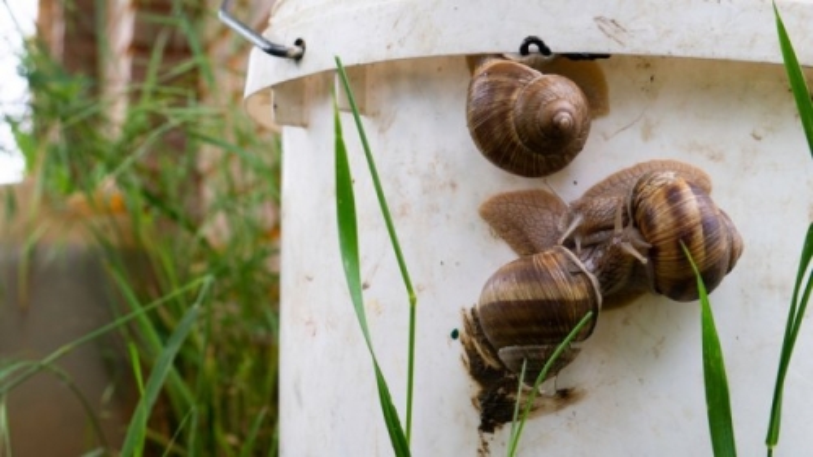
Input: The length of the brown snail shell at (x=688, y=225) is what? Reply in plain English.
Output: At full length, the brown snail shell at (x=688, y=225) measures close to 3.9 centimeters.
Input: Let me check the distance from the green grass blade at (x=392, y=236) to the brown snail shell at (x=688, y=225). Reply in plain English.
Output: Going straight from the green grass blade at (x=392, y=236) to the brown snail shell at (x=688, y=225) covers 8.7 centimeters.
